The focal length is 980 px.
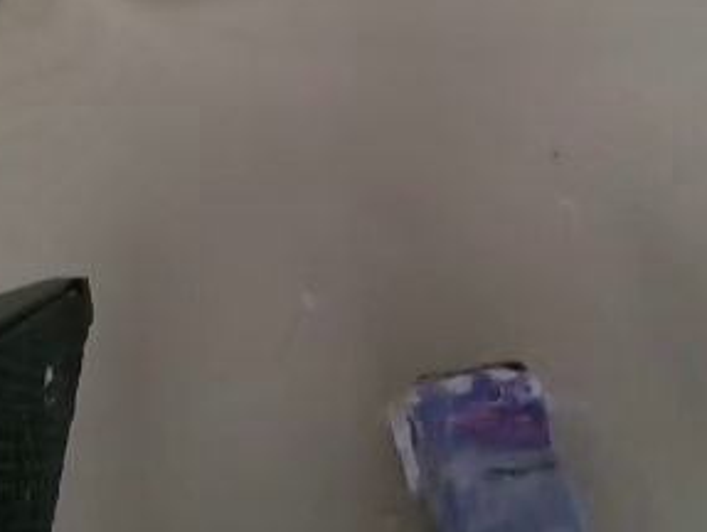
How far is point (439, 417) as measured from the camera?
0.419 feet

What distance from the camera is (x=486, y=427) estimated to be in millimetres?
127

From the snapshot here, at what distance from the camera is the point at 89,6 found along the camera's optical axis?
183 mm

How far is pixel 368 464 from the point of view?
0.452ft

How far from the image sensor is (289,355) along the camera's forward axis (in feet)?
0.475

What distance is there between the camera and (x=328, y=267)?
155mm

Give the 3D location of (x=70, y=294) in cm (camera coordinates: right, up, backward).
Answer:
(-2.9, -0.3, -9.9)

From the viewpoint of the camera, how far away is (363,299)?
15.2 centimetres

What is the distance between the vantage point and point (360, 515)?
0.134 m

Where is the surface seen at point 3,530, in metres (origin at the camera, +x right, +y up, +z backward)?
(-0.028, -0.021, -0.077)

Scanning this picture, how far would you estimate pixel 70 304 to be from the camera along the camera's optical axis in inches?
3.82
